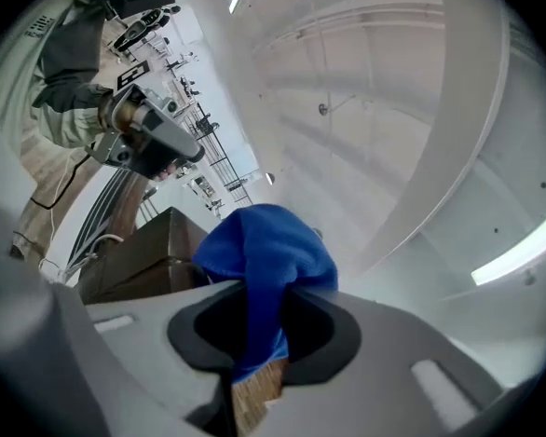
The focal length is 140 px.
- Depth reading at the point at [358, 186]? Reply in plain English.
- The estimated depth of the point at [358, 186] from the camera is 2.62 m.
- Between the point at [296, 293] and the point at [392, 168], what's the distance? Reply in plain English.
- The distance separating the point at [296, 293] and the point at [392, 168] is roughly 2.64 m.
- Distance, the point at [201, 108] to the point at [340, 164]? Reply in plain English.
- The segment joining the point at [201, 108] and the point at [340, 164] has a length of 4.89 m.
